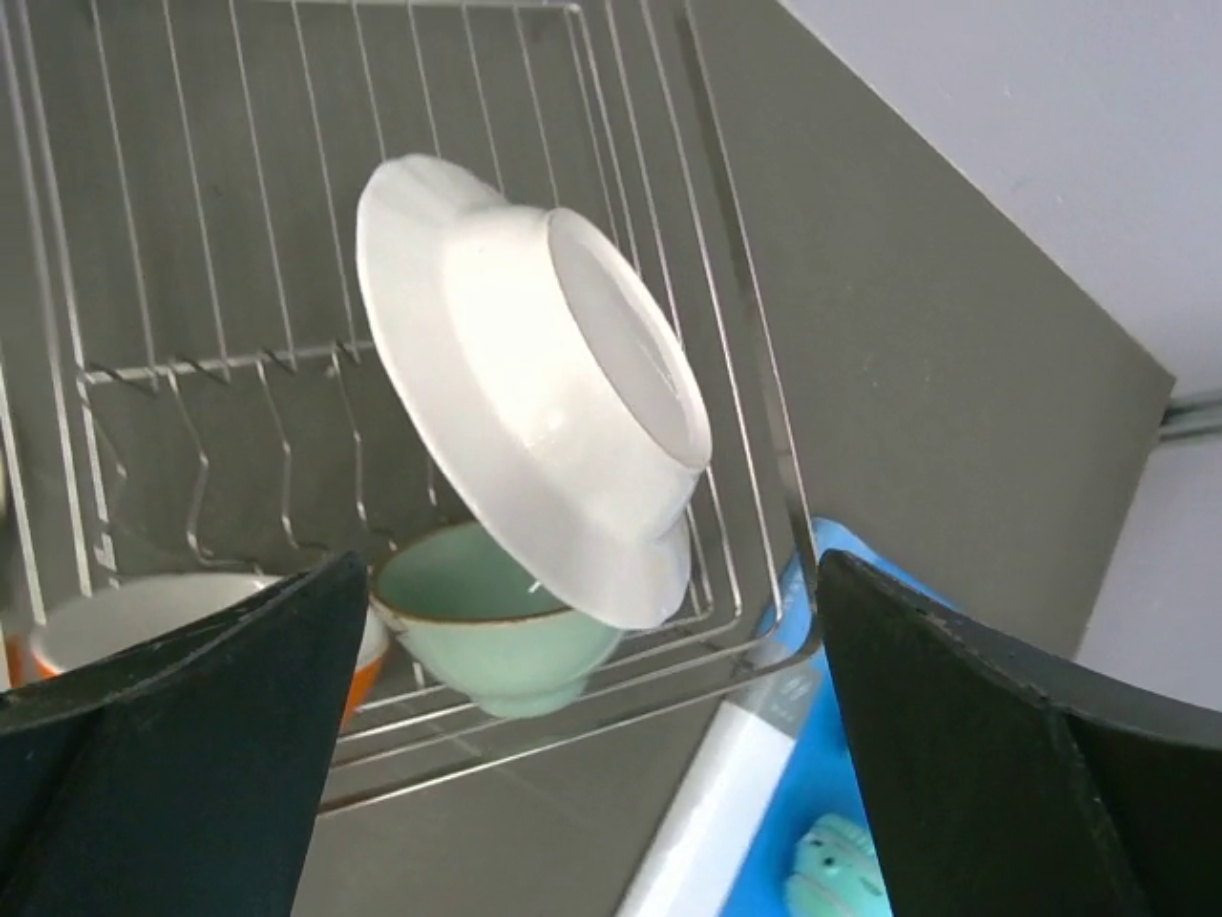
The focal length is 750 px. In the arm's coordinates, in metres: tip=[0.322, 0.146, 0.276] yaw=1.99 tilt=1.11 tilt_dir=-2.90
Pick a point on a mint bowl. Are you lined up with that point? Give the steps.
Mint bowl: pixel (487, 619)
Where the gripper would land if lowered straight down: (427, 597)
Error right in the image ≈ 0.005 m
Error up in the image ≈ -0.011 m
Image right, in the arm's axes = (cos(yaw), sin(yaw)) = (cos(1.99), sin(1.99)) = (-0.407, 0.913)
Image up, in the arm's axes = (-sin(yaw), cos(yaw)) = (-0.913, -0.407)
Move = error right × image right + error up × image up = 0.005 × (-0.407, 0.913) + (-0.011) × (-0.913, -0.407) = (0.008, 0.009) m
New position = tip + move = (0.322, 0.146) + (0.008, 0.009) = (0.330, 0.155) m
Length of the move = √(0.008² + 0.009²) = 0.012 m
Lined up (within 0.02 m)? 0.012 < 0.02, so yes
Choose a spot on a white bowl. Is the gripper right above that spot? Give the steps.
White bowl: pixel (537, 430)
Where the gripper would land if lowered straight down: (427, 597)
Error right in the image ≈ 0.009 m
Error up in the image ≈ 0.047 m
Image right, in the arm's axes = (cos(yaw), sin(yaw)) = (cos(1.99), sin(1.99)) = (-0.407, 0.913)
Image up, in the arm's axes = (-sin(yaw), cos(yaw)) = (-0.913, -0.407)
Move = error right × image right + error up × image up = 0.009 × (-0.407, 0.913) + 0.047 × (-0.913, -0.407) = (-0.047, -0.011) m
New position = tip + move = (0.322, 0.146) + (-0.047, -0.011) = (0.275, 0.135) m
Length of the move = √((-0.047)² + (-0.011)²) = 0.048 m
Lined up (within 0.02 m)? 0.048 ≥ 0.02, so no
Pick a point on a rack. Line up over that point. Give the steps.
Rack: pixel (193, 251)
Where the gripper would land if lowered straight down: (427, 597)
Error right in the image ≈ -0.127 m
Error up in the image ≈ 0.168 m
Image right, in the arm's axes = (cos(yaw), sin(yaw)) = (cos(1.99), sin(1.99)) = (-0.407, 0.913)
Image up, in the arm's axes = (-sin(yaw), cos(yaw)) = (-0.913, -0.407)
Move = error right × image right + error up × image up = -0.127 × (-0.407, 0.913) + 0.168 × (-0.913, -0.407) = (-0.102, -0.184) m
New position = tip + move = (0.322, 0.146) + (-0.102, -0.184) = (0.220, -0.038) m
Length of the move = √((-0.102)² + (-0.184)²) = 0.210 m
Lined up to begin with (within 0.02 m)? 0.210 ≥ 0.02, so no
